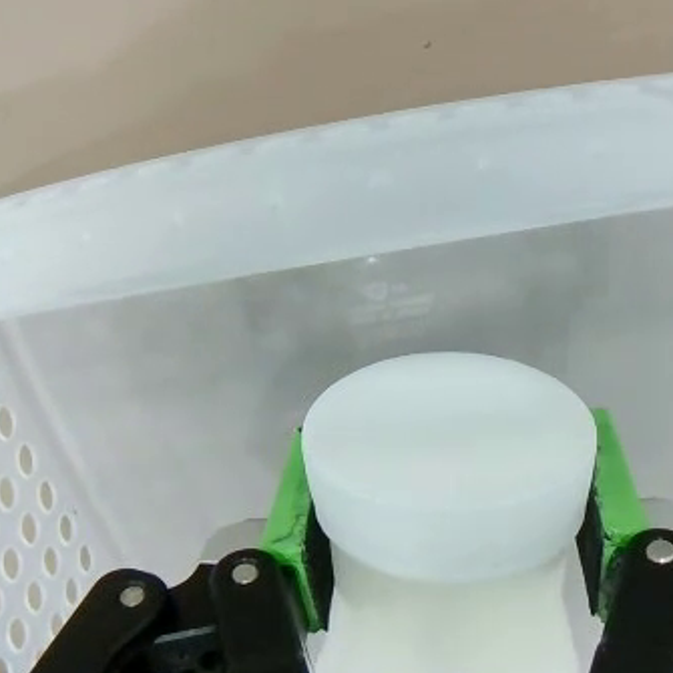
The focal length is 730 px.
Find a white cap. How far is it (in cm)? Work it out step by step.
Location: (451, 461)
Opposite edges: (306, 468), (593, 468)
Apparent size = 593 − 306 = 287 px
True size ≈ 4.8 cm
Distance = focal length × true size ÷ apparent size = 730 × 4.8 ÷ 287 = 12.2 cm
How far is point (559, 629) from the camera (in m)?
0.127
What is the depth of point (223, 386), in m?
0.163
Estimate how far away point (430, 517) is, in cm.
11.1
